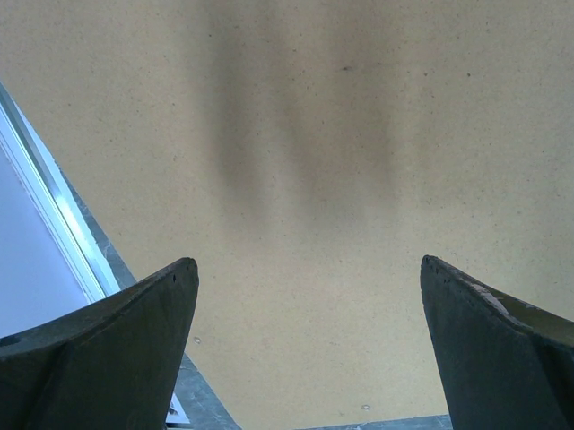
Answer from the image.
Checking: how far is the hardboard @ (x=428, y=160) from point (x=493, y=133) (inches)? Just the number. 1.1
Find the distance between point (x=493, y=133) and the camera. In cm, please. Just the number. 14.7
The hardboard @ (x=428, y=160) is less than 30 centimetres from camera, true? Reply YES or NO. YES.
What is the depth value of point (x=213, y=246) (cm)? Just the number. 20.7
